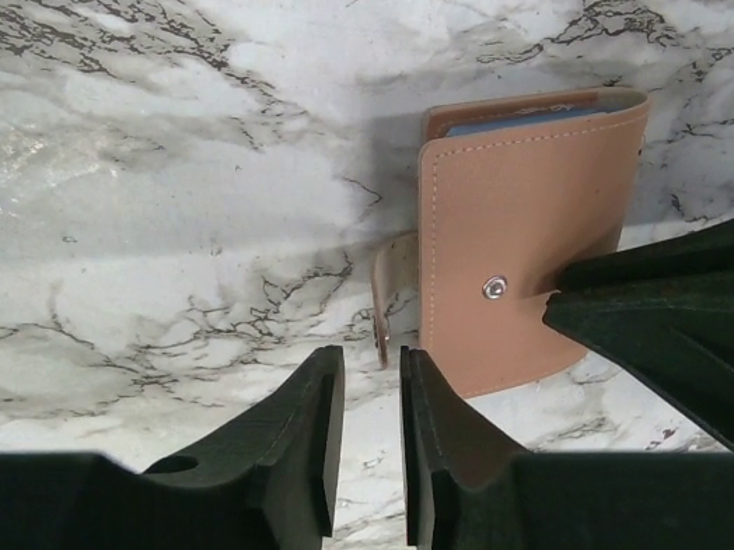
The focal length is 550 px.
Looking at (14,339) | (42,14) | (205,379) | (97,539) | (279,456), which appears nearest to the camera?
(97,539)

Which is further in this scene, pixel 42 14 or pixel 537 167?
pixel 537 167

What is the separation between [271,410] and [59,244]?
10.4 centimetres

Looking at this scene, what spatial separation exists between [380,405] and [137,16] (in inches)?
6.49

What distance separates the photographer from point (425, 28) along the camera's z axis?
0.154 m

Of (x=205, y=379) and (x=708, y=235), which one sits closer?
(x=708, y=235)

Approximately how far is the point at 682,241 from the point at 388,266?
94 millimetres

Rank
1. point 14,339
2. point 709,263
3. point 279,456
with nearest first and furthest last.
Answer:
point 279,456 < point 709,263 < point 14,339

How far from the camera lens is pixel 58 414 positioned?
0.651 feet

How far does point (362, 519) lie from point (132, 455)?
12.2 centimetres

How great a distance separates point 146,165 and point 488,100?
0.103 m

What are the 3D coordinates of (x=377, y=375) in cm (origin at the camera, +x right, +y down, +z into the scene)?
(0.4, 4.1, 22.4)

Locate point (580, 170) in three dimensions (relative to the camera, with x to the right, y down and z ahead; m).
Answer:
(0.064, -0.031, 0.161)

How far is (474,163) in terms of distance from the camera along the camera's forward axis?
150mm

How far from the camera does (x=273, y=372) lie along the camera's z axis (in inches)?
8.29

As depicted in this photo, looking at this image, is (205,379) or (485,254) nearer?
(485,254)

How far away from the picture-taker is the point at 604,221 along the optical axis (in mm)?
178

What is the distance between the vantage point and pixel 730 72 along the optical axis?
0.183 meters

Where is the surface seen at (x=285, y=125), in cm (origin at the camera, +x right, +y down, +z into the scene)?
(-2.3, -4.3, 16.0)

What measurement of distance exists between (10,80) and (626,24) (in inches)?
6.76

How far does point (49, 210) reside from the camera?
0.521 feet

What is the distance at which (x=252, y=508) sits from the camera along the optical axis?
6.5 cm

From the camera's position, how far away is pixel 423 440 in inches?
3.33
